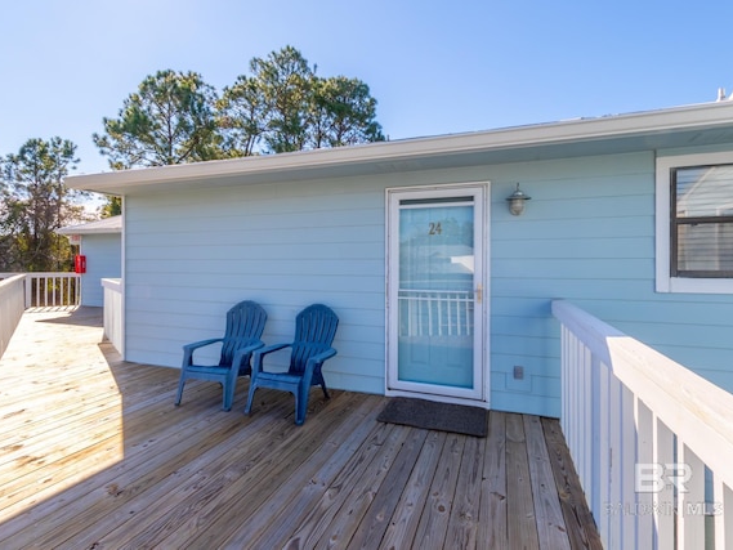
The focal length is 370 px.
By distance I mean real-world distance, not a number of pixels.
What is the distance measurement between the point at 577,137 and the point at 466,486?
2.37m

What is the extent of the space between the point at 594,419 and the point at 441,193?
219 cm

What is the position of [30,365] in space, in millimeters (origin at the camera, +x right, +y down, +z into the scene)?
(-4049, 1083, 4311)

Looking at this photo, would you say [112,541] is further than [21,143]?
No

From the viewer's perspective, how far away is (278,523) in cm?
181

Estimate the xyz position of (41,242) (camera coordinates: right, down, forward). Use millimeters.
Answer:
(-12608, -1258, 13916)

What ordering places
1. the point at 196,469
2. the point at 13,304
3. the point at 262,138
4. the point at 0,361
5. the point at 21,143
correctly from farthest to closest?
the point at 21,143, the point at 262,138, the point at 13,304, the point at 0,361, the point at 196,469

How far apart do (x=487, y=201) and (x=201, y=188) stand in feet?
10.3

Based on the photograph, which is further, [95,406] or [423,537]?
[95,406]

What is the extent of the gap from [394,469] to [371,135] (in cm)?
1093

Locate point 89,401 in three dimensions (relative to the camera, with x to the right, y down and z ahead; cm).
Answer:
(-253, 115, 329)

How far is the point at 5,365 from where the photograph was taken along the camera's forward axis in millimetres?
4301

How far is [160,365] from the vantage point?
14.8 ft

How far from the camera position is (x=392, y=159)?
119 inches

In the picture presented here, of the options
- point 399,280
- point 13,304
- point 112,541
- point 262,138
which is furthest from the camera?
point 262,138

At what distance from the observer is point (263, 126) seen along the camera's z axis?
11.7 m

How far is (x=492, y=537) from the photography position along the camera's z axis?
1.76 meters

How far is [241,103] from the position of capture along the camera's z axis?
38.5ft

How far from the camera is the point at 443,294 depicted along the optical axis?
3.46m

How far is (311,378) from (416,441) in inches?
37.2

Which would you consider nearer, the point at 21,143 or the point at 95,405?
the point at 95,405

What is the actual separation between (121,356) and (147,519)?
3.68 metres

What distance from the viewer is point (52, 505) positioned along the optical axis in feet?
6.14
